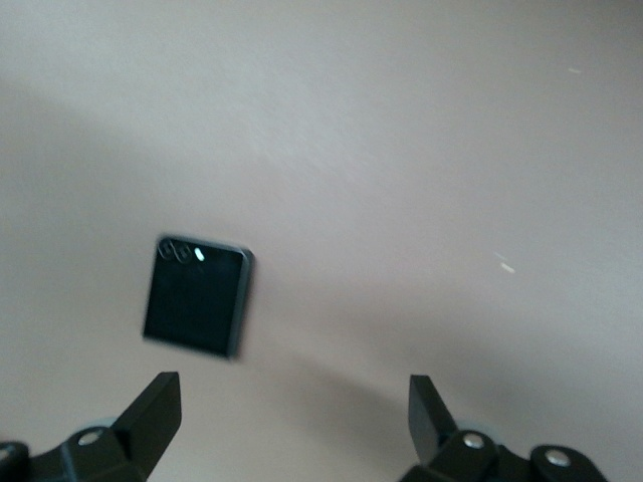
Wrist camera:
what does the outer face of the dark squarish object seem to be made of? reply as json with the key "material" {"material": "glossy glass or plastic"}
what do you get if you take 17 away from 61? 61 minus 17 is 44.
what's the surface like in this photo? it's a plain, pale greyish surface with soft shadows and a few small light marks.
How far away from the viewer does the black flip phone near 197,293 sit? roughly 290 mm
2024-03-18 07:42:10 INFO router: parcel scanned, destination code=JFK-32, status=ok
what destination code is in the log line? JFK-32
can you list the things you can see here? a small black phone-like device and two dark gripper fingers
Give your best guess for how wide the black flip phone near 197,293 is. roughly 78 mm
